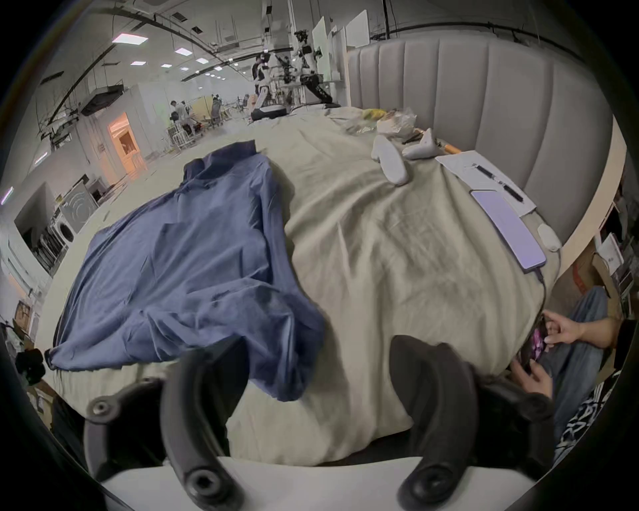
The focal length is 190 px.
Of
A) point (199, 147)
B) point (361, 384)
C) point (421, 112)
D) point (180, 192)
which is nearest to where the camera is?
point (361, 384)

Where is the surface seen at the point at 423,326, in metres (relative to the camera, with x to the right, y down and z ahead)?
(0.085, 0.058, 0.133)

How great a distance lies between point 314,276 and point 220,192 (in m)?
0.245

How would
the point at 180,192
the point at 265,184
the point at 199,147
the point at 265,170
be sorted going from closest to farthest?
1. the point at 265,184
2. the point at 265,170
3. the point at 180,192
4. the point at 199,147

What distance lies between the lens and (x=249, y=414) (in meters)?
0.104

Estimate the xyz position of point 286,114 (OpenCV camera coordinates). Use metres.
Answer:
(-0.669, -2.835, 3.063)

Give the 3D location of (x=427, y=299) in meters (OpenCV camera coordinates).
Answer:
(0.096, 0.039, 0.148)

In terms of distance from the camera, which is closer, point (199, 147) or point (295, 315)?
point (295, 315)

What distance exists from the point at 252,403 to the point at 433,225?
0.261 metres

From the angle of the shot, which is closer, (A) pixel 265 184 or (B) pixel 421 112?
(A) pixel 265 184

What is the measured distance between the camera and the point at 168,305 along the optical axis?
0.179 m

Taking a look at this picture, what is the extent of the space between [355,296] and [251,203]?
181 millimetres

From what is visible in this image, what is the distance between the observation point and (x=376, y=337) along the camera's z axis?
13.4 centimetres

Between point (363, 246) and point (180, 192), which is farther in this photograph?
point (180, 192)

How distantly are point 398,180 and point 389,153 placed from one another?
0.063 m

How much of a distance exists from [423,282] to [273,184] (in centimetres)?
22.7

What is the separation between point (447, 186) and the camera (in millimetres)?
255

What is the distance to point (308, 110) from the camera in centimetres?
200.2

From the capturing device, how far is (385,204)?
0.235 meters

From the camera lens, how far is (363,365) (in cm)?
12.2

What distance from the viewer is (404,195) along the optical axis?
245mm

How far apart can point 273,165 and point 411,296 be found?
13.37 inches

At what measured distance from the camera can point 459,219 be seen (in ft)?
0.668
